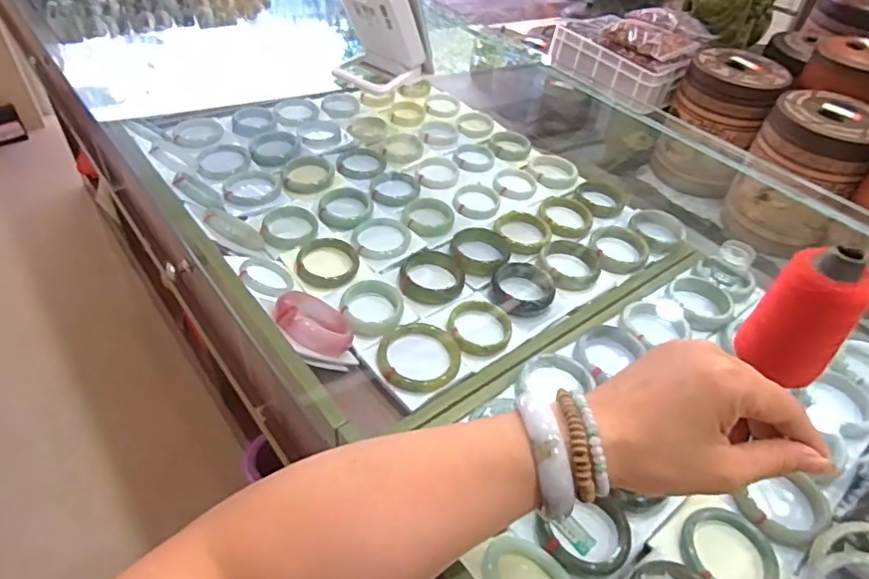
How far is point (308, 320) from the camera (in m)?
0.504
